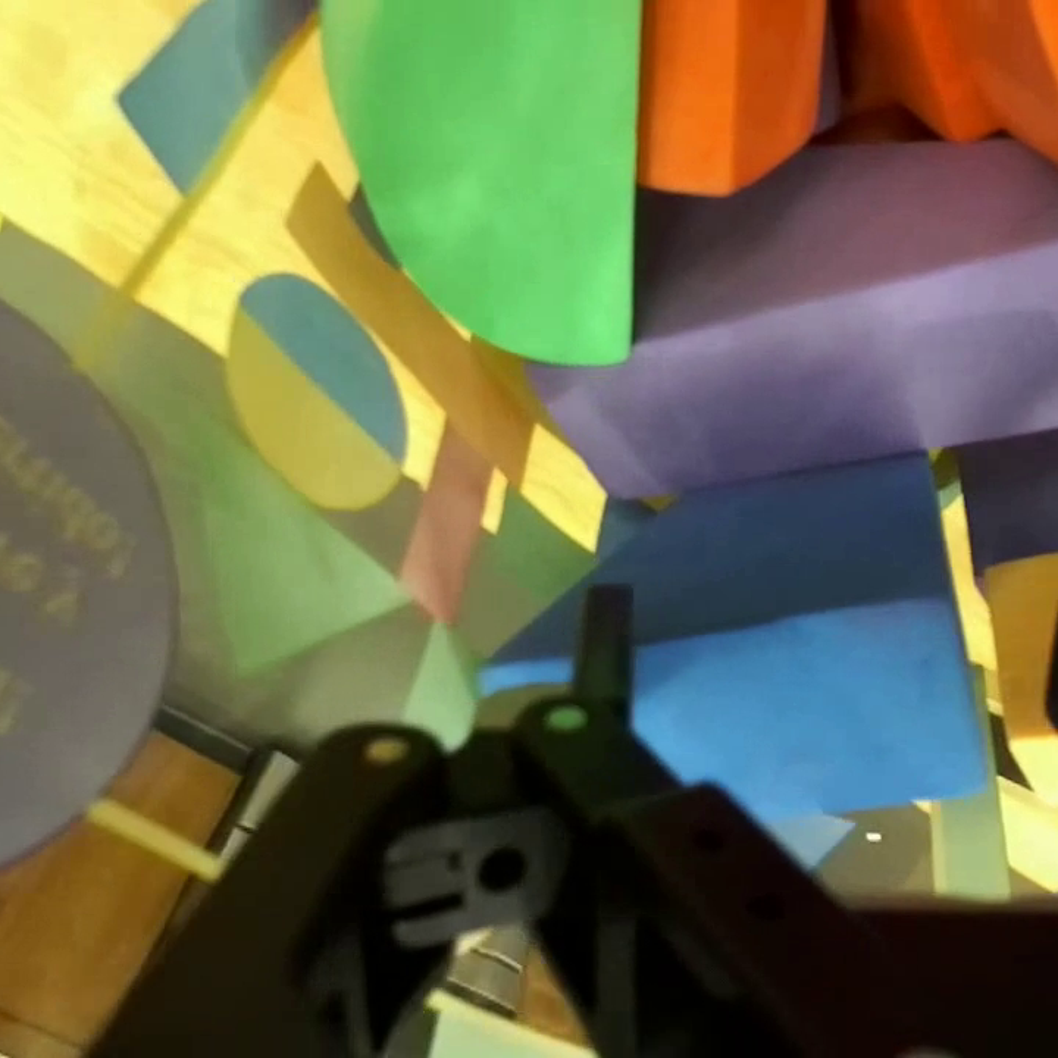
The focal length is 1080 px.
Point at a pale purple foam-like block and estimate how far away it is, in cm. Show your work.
Position in the image: (916, 299)
Edges: (951, 144), (1000, 435)
Size in the image = √((1000 − 951)² + (435 − 144)²) = 295 px
Physical size ≈ 4.7 cm
Distance from the camera = focal length × physical size ÷ size in the image = 1080 × 4.7 ÷ 295 = 17.2 cm
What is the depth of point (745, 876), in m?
0.088
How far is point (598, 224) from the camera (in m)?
0.160
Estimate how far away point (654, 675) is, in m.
0.159
